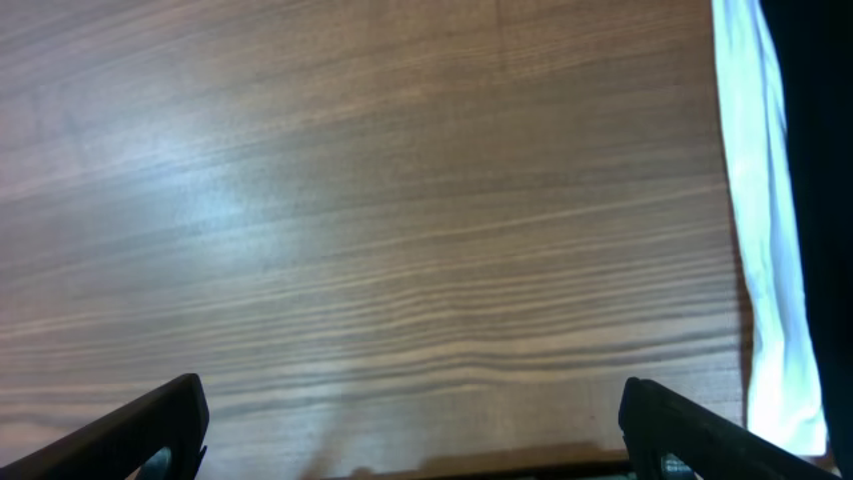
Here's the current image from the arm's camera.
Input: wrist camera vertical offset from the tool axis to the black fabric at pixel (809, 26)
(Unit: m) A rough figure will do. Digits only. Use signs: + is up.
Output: 0.08
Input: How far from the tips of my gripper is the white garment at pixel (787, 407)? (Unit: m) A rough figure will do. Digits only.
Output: 0.40
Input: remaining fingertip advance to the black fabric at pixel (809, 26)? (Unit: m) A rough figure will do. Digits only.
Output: 0.29
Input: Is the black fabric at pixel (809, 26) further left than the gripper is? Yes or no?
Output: No.
